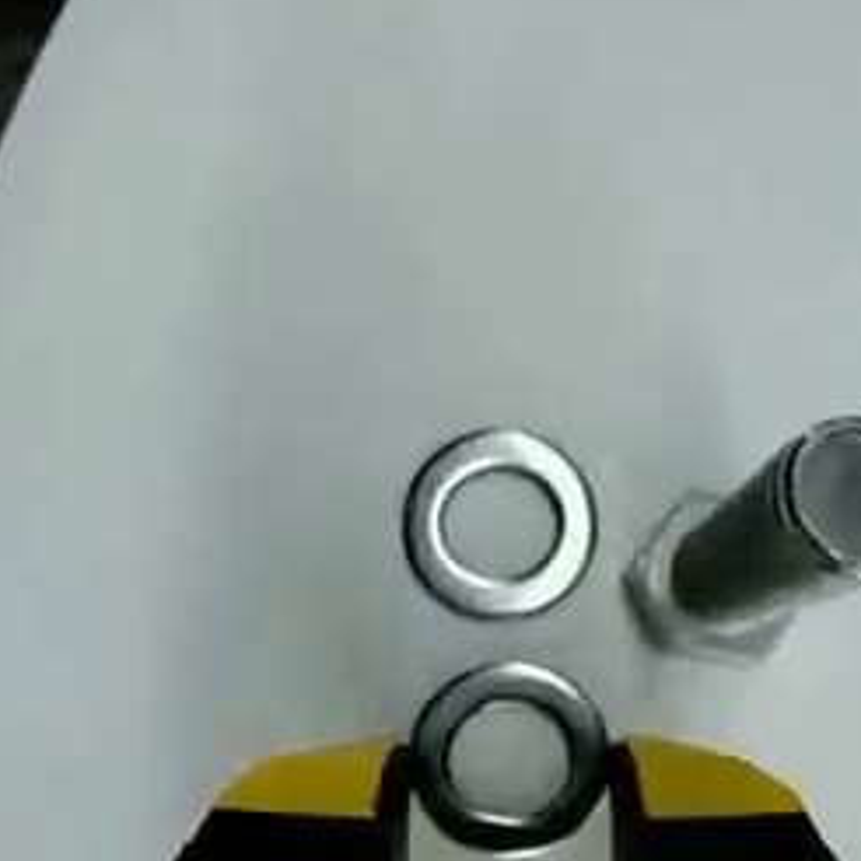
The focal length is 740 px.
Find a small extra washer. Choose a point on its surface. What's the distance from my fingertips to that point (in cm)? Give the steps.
Where the fingertips would meet: pixel (542, 725), depth ~ 12.8 cm
Small extra washer: pixel (488, 453), depth ~ 14.4 cm
Forward = object depth - fingertip depth = 14.4 - 12.8 = 1.6 cm
Right of the fingertips ~ -1.0 cm
Down from the fingertips ~ -4.9 cm
Straight-line distance = sqrt(forward**2 + right**2 + down**2) = sqrt(1.6**2 + (-1.0)**2 + (-4.9)**2) = 5.3 cm
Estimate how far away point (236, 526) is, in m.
0.141
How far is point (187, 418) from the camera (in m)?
0.150
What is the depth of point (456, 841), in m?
0.117
